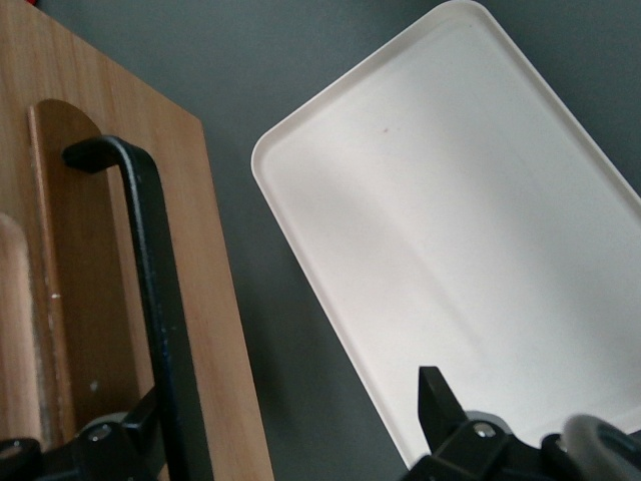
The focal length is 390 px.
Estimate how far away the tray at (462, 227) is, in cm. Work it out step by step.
Real size ≈ 36.0 cm
Edge pixels: (374, 53), (567, 416)
Size in the image = √((567 - 374)² + (416 - 53)²) = 411 px
Distance from the camera = focal length · real size / size in the image = 390 · 36.0 / 411 = 34.2 cm
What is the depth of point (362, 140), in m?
0.376
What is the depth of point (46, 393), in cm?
11.1
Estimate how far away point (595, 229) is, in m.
0.308
